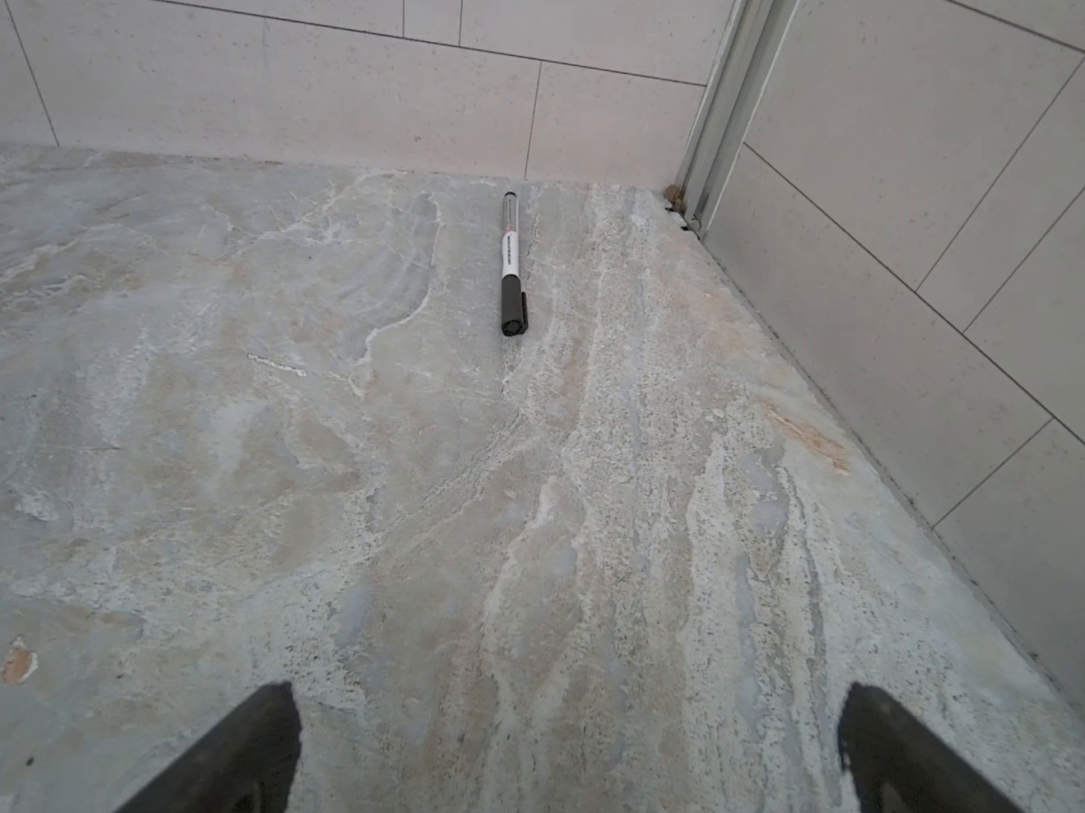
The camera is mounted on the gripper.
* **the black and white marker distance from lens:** 29.6 centimetres
